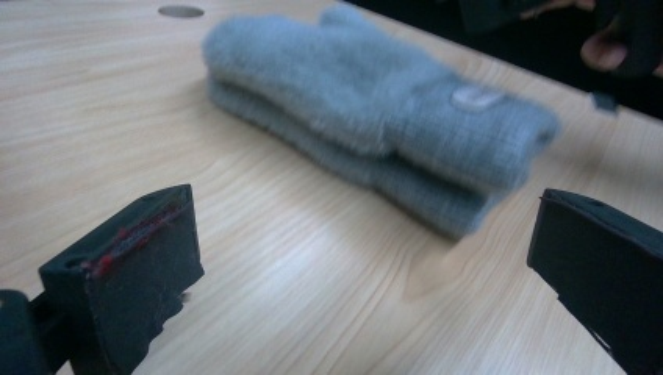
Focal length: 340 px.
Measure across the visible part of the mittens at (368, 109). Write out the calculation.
True size ≈ 9.5 cm
Opposite edges: (336, 173), (403, 42)
Size in pixels = √((403 - 336)² + (173 - 42)²) = 147 px
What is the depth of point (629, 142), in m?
0.30
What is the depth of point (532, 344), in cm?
14.1
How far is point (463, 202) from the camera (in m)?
0.17
